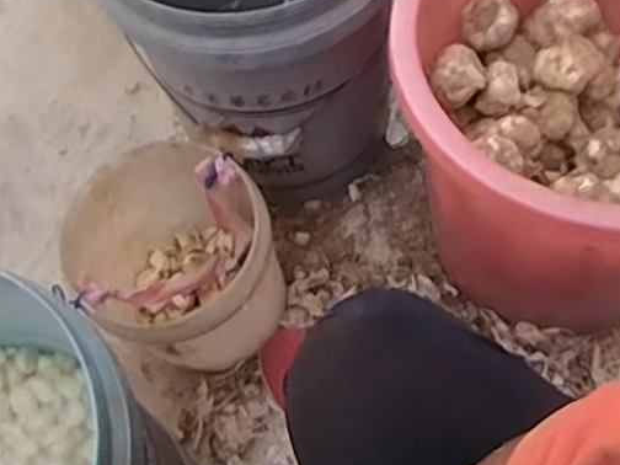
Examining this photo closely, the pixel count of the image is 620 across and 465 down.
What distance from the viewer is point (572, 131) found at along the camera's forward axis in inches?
29.59

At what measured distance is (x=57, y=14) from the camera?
3.853 ft

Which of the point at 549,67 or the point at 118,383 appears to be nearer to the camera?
the point at 118,383

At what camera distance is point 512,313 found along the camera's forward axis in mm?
829

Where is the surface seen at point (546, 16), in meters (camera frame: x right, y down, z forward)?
(0.218, -0.196, 0.726)

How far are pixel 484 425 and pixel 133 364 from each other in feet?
1.93

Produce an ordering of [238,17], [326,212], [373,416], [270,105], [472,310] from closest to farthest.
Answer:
1. [373,416]
2. [238,17]
3. [270,105]
4. [472,310]
5. [326,212]

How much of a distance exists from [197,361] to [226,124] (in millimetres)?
256

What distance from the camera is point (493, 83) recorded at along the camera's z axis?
0.72 m

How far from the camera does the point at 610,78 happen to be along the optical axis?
76.2 cm

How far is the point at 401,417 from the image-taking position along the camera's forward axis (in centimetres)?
38.2

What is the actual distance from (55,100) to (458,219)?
633mm

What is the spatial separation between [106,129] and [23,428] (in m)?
0.51

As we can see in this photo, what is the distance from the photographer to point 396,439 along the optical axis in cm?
37.9

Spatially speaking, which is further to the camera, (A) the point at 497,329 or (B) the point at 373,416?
(A) the point at 497,329

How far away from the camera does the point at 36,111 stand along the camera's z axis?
1.10 metres

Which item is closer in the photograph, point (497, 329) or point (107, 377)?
point (107, 377)

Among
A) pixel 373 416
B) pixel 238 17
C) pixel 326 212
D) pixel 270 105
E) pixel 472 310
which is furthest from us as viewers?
pixel 326 212

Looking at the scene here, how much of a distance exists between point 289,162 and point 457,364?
1.718 feet

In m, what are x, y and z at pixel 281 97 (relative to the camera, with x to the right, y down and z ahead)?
(-0.027, -0.129, 0.774)

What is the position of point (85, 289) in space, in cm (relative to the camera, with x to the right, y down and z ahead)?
(-21.2, 5.6, 74.3)

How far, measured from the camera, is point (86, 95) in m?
1.10

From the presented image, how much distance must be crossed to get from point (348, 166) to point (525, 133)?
31.4cm
